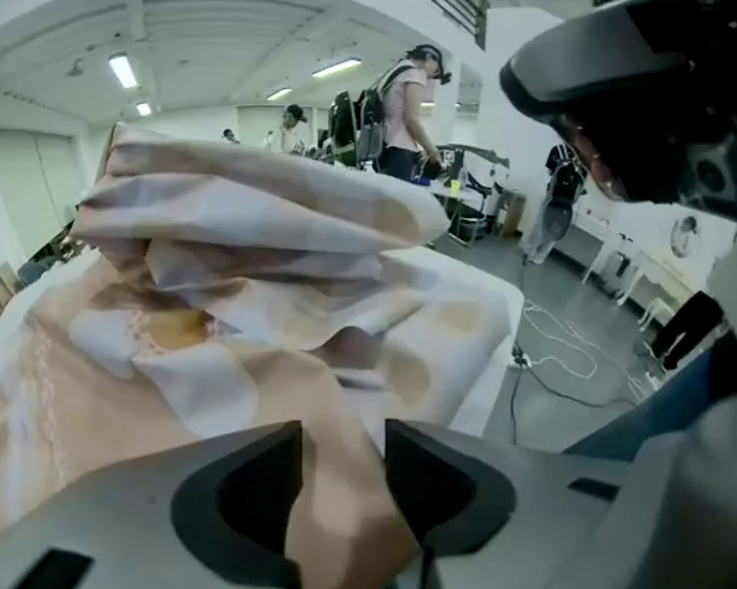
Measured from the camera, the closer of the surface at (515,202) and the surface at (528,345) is the surface at (528,345).
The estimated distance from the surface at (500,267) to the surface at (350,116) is 1.91 metres.
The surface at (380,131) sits 1.09 metres from the camera.
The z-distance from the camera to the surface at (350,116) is 1.03 metres.
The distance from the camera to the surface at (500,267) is 2.11 metres.
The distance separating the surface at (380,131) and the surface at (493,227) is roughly 2.34 metres.
